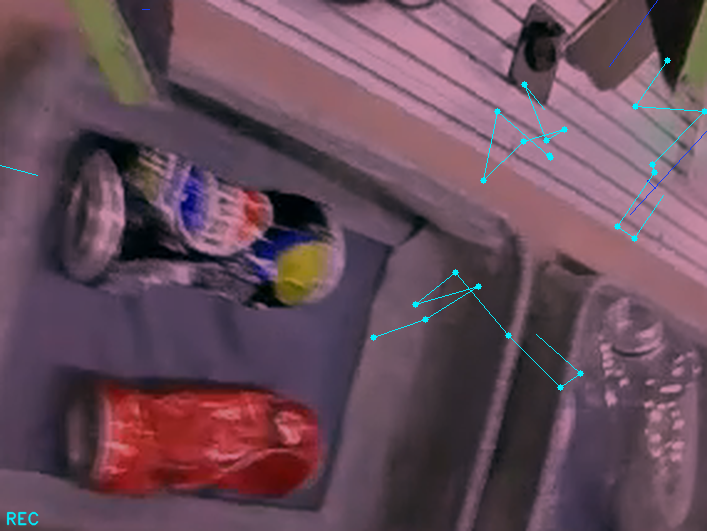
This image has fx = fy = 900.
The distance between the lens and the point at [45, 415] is 40.5 cm.
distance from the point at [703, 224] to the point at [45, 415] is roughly 85.7 cm
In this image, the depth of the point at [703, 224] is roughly 103.4 cm.
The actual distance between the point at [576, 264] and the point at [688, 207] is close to 43.1 cm.
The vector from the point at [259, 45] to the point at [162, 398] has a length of 19.2 cm.
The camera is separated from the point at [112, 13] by 11.4 cm.
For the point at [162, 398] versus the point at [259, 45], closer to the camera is the point at [162, 398].
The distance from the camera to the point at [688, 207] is 100.8 cm.
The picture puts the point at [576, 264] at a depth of 65.0 cm.
